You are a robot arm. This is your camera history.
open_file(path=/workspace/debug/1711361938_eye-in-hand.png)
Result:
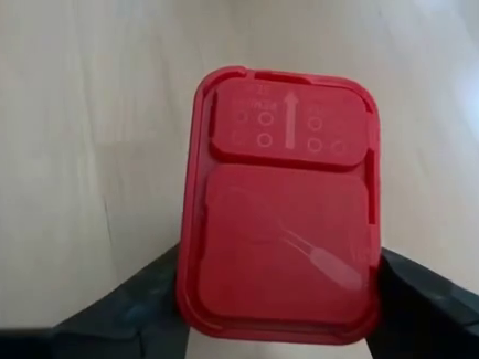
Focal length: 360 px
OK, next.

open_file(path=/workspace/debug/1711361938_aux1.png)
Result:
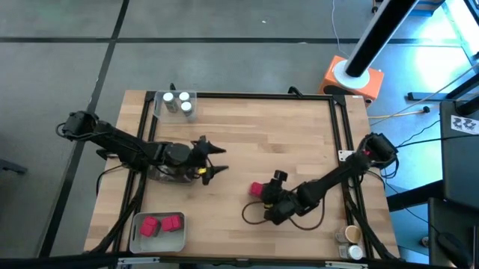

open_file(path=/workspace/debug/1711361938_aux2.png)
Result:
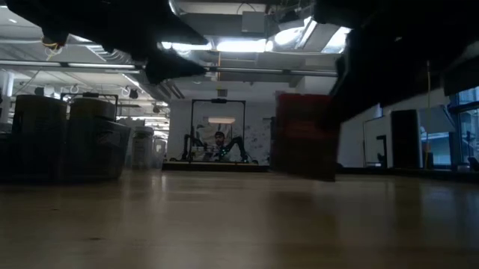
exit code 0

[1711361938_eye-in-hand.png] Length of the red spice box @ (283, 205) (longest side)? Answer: approximately 2.5 inches
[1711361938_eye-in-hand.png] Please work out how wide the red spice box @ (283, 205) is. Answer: approximately 1.8 inches
